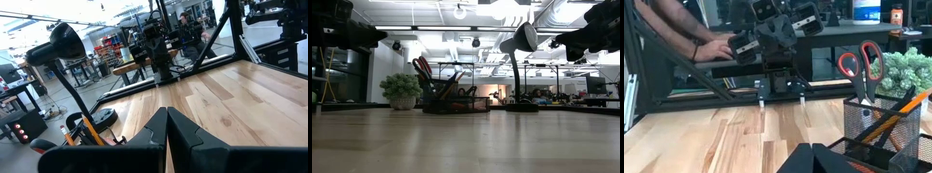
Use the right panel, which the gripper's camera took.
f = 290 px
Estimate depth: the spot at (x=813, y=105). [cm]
It's roughly 71.5 cm from the lens.
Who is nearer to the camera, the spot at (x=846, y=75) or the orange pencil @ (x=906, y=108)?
The orange pencil @ (x=906, y=108), I think.
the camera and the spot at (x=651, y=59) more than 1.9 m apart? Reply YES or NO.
NO.
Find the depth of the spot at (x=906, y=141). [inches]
It's about 15.4 in away.
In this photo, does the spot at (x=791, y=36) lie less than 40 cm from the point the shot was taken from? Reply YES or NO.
NO.
